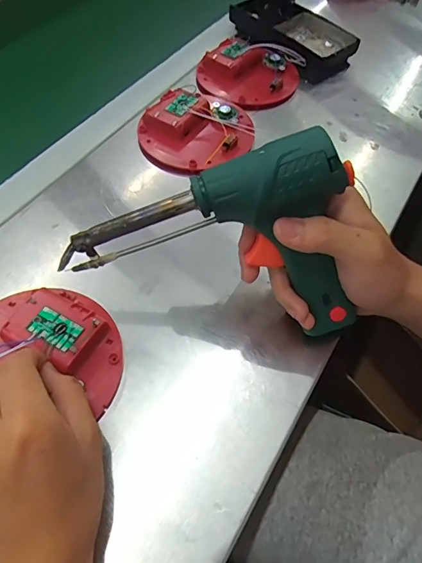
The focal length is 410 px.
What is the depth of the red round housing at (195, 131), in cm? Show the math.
Opposite edges: (137, 131), (255, 131)
Real span: about 12.5 cm
Span in the image = 255 - 137 = 118 px
Depth = focal length * real span / span in the image = 410 * 12.5 / 118 = 43.4 cm
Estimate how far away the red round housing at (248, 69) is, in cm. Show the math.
Opposite edges: (202, 57), (294, 94)
Real span: about 11.9 cm
Span in the image = sqrt((294 - 202)^2 + (94 - 57)^2) = 99 px
Depth = focal length * real span / span in the image = 410 * 11.9 / 99 = 49.3 cm
